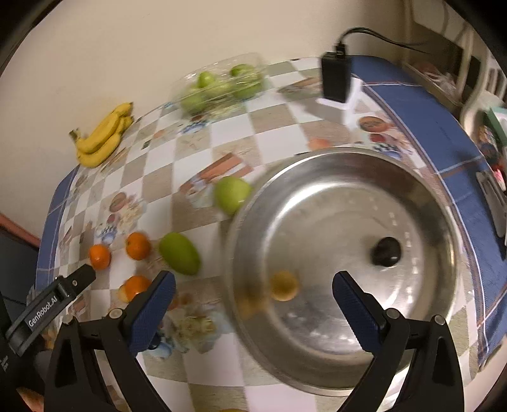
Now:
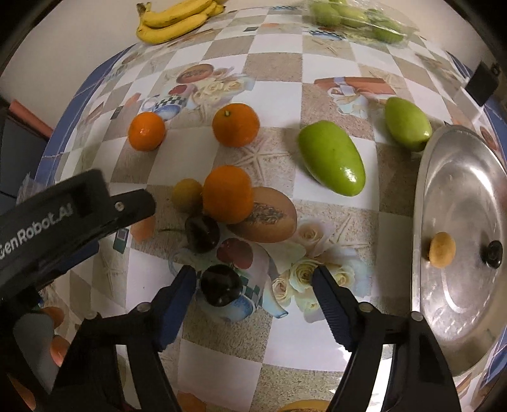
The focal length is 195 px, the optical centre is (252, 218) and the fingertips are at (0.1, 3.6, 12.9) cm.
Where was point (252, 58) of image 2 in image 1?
[145, 180]
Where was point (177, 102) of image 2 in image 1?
[112, 230]
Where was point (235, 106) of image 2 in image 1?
[131, 236]
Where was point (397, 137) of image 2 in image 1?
[227, 212]
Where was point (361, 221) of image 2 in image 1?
[212, 285]
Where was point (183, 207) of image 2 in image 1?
[124, 300]
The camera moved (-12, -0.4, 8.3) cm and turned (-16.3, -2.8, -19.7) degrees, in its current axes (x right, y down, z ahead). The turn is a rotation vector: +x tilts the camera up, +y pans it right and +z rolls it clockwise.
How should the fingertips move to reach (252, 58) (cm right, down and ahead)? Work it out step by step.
Same point in image 1: (145, 180)
Lens distortion: too large to triangulate
Estimated depth: about 17.3 cm
Right of the camera: about 0.0 cm
Down from the camera: about -18.9 cm
Offset = (right, down, depth) - fingertips = (0.0, -18.9, 17.3) - (0.1, 3.6, 12.9) = (-0.1, -22.5, 4.4) cm
Between the fingers? no
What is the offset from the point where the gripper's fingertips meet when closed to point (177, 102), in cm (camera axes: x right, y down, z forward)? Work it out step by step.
Same point in image 1: (112, 230)
Lens distortion: too large to triangulate
Estimated depth: about 17.8 cm
Right of the camera: about -8.4 cm
Down from the camera: about -12.9 cm
Offset = (right, down, depth) - fingertips = (-8.4, -12.9, 17.8) - (0.1, 3.6, 12.9) = (-8.5, -16.5, 4.9) cm
Between the fingers? no
